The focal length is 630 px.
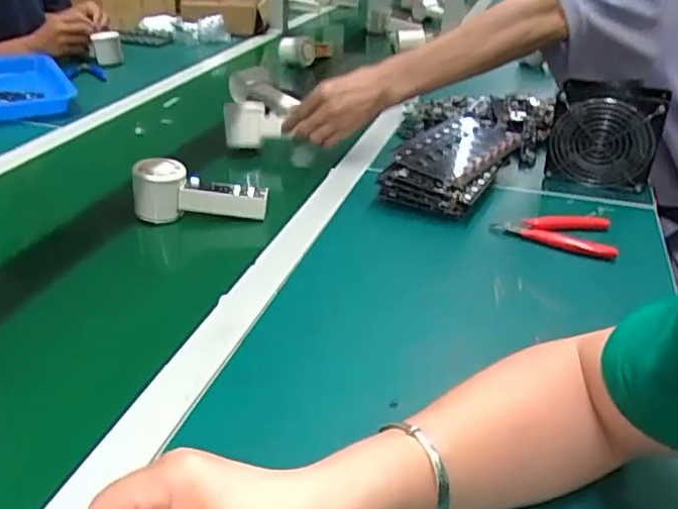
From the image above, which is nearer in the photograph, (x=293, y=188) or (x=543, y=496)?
(x=543, y=496)

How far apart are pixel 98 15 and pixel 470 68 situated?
2.957 ft

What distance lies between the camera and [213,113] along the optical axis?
115.8cm

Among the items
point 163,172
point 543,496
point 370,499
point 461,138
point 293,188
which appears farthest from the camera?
point 293,188

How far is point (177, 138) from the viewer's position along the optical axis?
103.2 cm

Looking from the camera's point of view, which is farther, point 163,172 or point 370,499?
point 163,172

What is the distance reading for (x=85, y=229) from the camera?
0.686 meters

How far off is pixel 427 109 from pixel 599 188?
29.8 cm

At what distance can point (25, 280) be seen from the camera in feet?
2.112

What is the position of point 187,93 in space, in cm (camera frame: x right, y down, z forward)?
(-29.2, -30.9, 119.8)

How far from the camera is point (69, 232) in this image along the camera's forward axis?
676 mm

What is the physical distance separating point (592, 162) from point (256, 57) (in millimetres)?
928

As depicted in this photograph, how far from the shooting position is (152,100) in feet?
3.687

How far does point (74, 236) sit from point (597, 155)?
62.2 cm

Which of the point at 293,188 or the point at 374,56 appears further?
the point at 374,56

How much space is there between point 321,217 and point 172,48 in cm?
97.5

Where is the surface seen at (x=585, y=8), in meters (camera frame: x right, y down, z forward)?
(0.296, -0.296, 0.783)

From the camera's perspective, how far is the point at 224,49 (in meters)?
1.551

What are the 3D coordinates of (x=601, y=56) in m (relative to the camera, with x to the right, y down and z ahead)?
(0.332, -0.252, 0.827)

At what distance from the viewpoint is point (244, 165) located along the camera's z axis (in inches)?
34.76

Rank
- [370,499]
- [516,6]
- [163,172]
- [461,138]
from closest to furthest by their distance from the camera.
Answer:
[370,499], [163,172], [516,6], [461,138]

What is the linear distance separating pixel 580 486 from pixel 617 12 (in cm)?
64.7

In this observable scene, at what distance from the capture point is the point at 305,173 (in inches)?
36.96
